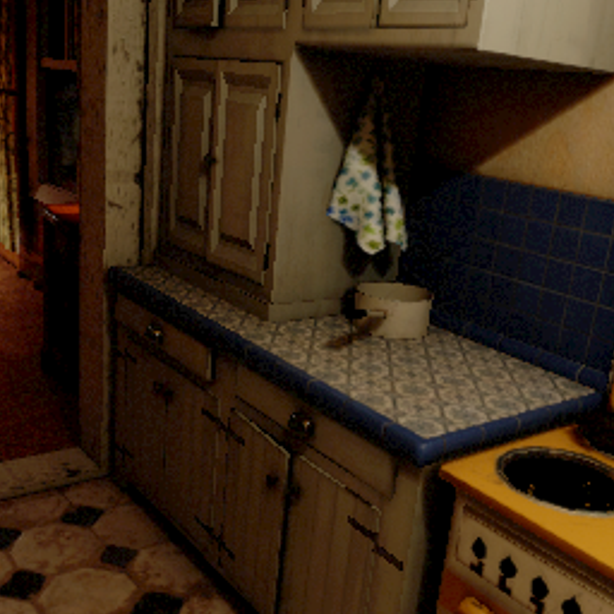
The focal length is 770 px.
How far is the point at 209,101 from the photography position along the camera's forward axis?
7.61 ft

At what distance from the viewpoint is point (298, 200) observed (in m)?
2.11

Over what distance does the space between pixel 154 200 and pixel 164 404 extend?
71 centimetres

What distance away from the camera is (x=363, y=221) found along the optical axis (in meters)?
2.14

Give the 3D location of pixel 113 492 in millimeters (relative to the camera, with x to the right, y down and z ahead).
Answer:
(-694, 672, 2740)

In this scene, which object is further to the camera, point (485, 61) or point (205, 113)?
point (205, 113)

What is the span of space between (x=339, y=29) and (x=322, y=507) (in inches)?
44.0

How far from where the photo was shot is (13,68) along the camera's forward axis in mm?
5243

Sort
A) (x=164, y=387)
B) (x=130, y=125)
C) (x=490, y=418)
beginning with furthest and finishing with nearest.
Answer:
(x=130, y=125) → (x=164, y=387) → (x=490, y=418)

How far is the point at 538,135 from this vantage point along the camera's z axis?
2.00 meters

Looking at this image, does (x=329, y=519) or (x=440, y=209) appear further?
(x=440, y=209)

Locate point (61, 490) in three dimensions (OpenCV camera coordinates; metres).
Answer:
(-0.88, 0.66, 2.72)

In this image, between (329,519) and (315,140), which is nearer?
(329,519)

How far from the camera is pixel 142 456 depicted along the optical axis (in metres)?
2.57

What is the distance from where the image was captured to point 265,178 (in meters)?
2.11

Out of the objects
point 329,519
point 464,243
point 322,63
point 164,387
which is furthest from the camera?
point 164,387

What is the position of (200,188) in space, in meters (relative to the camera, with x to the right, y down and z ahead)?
(-0.33, -0.36, 2.39)

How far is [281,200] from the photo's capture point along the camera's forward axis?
2076mm

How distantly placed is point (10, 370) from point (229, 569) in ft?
6.76

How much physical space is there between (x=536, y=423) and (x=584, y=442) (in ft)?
0.35

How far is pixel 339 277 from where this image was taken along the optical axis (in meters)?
2.28

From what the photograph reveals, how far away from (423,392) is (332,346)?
34 centimetres

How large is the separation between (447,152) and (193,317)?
0.88m
